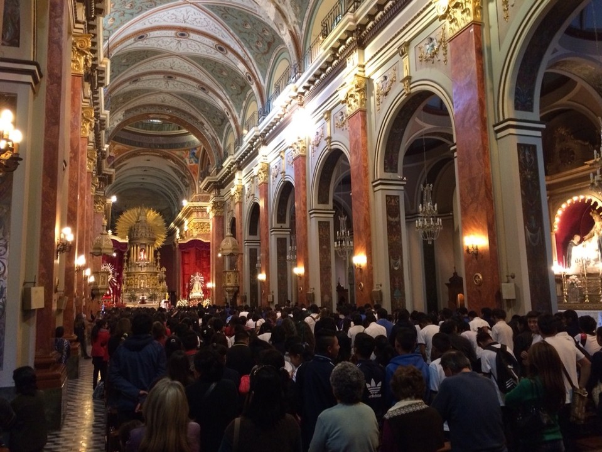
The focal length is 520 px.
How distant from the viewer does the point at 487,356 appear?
4253mm

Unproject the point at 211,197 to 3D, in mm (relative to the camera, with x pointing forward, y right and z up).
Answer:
(29362, -5064, 1605)

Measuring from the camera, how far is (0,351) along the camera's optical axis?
5.04 m

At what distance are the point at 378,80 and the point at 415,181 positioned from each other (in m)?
7.34

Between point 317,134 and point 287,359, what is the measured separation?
11.1 meters

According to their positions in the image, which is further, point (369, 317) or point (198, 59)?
point (198, 59)

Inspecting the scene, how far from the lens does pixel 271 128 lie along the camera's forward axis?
743 inches

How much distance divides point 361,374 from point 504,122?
6452 mm

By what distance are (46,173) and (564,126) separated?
41.5 ft

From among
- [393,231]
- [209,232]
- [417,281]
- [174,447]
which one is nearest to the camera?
[174,447]

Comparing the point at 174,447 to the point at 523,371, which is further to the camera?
the point at 523,371

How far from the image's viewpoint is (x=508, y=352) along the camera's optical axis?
4116 millimetres

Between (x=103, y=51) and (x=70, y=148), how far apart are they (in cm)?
1024

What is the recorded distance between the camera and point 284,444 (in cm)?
245

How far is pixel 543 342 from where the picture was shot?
3.14 metres

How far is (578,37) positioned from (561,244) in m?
6.13

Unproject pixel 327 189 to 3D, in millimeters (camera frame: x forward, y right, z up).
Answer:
(15343, 801, 1081)

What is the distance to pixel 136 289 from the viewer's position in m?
35.1

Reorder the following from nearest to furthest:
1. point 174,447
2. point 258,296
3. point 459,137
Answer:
point 174,447 → point 459,137 → point 258,296

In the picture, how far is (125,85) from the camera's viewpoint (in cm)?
2296

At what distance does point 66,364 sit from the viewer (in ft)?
30.6

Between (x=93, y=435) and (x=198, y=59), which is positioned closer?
(x=93, y=435)

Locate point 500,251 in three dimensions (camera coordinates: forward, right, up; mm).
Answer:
(7979, 3082, -397)
